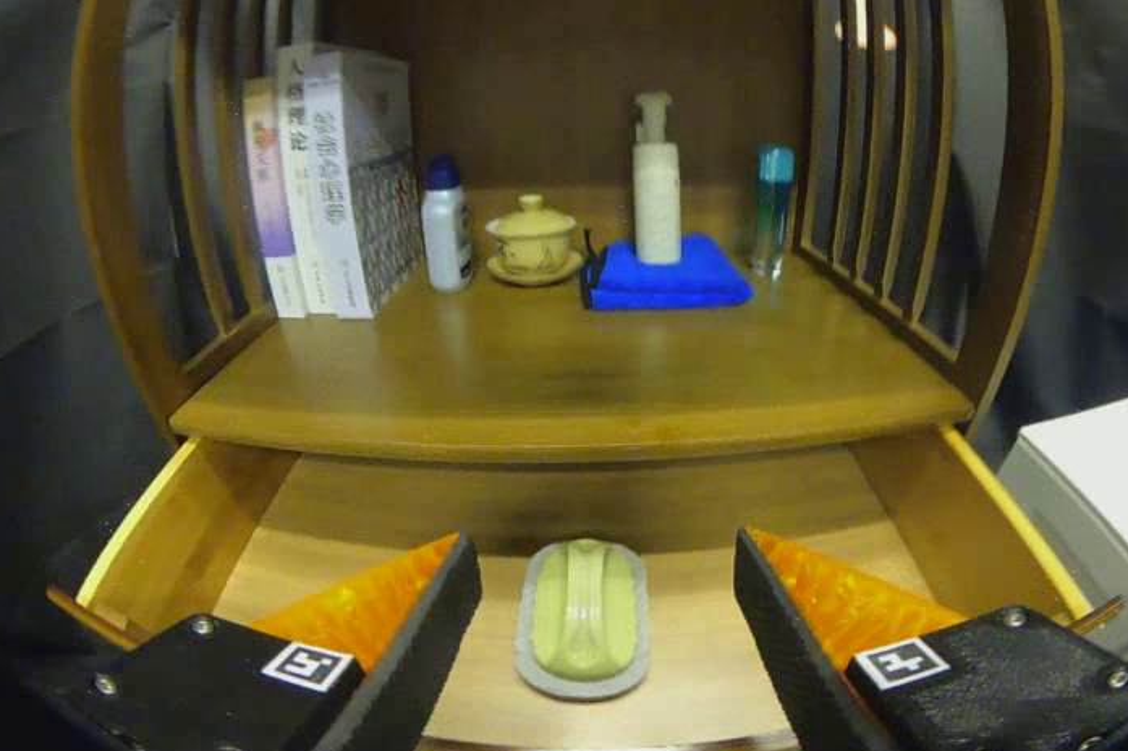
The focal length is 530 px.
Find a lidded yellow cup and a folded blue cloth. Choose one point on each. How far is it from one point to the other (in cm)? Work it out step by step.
Lidded yellow cup: pixel (536, 237), depth: about 44.3 cm
Folded blue cloth: pixel (672, 279), depth: about 44.0 cm
Difference in the image plane: about 12.2 cm
Depth difference = 44.3 - 44.0 = 0.3 cm
Total distance = sqrt(difference in the image plane^2 + depth difference^2) = sqrt(12.2^2 + 0.3^2) = 12.2 cm
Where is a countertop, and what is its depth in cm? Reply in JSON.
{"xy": [559, 384], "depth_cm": 32.5}
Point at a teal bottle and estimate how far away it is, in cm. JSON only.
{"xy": [772, 207], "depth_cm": 47.6}
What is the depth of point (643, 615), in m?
0.250
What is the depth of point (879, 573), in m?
0.279
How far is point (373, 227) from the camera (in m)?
0.416
